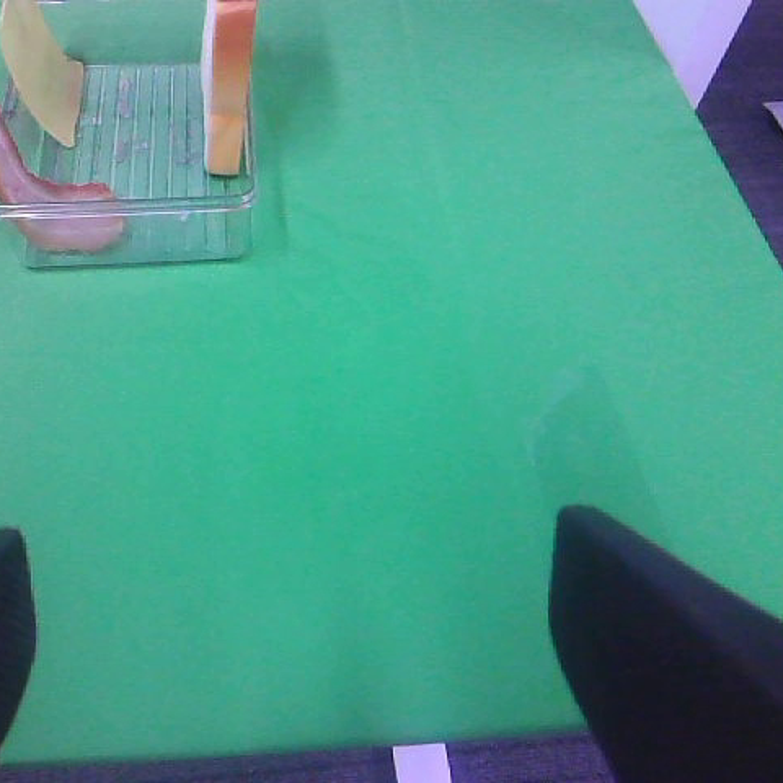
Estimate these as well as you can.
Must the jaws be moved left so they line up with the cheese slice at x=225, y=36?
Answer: yes
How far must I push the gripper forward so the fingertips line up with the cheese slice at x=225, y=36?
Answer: 321 millimeters from the fingertips.
